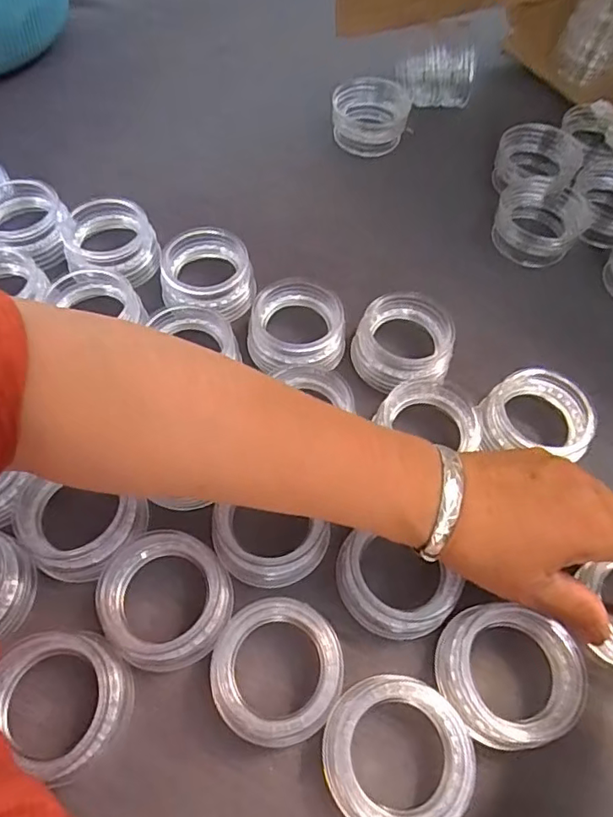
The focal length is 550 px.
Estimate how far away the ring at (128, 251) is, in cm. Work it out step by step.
Endpoints: (62, 242), (158, 242)
Actual size ≈ 7.0 cm
Size in the image = 158 − 62 = 96 px
Depth = focal length × actual size ÷ size in the image = 550 × 7.0 ÷ 96 = 40.1 cm
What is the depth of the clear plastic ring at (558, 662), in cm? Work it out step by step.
Endpoints: (434, 674), (586, 674)
Actual size ≈ 7.7 cm
Size in the image = 586 − 434 = 152 px
Depth = focal length × actual size ÷ size in the image = 550 × 7.7 ÷ 152 = 27.9 cm
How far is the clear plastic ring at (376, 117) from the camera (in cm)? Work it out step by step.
Endpoints: (371, 76), (371, 158)
Actual size ≈ 7.4 cm
Size in the image = 158 − 76 = 82 px
Depth = focal length × actual size ÷ size in the image = 550 × 7.4 ÷ 82 = 49.6 cm
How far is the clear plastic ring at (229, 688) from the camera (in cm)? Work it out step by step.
Endpoints: (276, 597), (276, 749)
Actual size ≈ 7.6 cm
Size in the image = 749 − 597 = 152 px
Depth = focal length × actual size ÷ size in the image = 550 × 7.6 ÷ 152 = 27.5 cm
